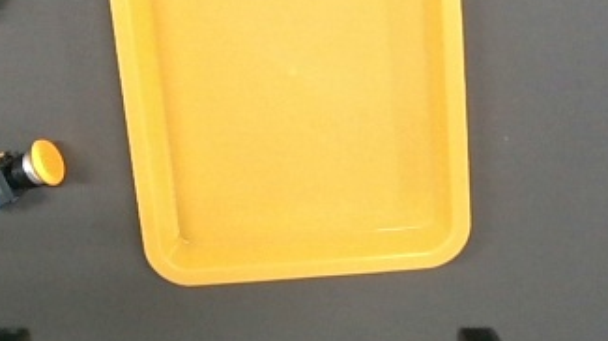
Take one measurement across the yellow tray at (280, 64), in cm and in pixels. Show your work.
Real size ≈ 26.2 cm
Opposite edges: (122, 77), (460, 51)
Size in the image = √((460 − 122)² + (77 − 51)²) = 339 px
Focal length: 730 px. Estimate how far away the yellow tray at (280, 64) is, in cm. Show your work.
Distance = focal length × real size ÷ size in the image = 730 × 26.2 ÷ 339 = 56.4 cm
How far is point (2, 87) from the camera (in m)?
0.601
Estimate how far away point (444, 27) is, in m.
0.555
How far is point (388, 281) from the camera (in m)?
0.621
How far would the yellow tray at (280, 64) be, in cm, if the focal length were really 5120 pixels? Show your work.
Distance = focal length × real size ÷ size in the image = 5120 × 26.2 ÷ 339 = 395.7 cm
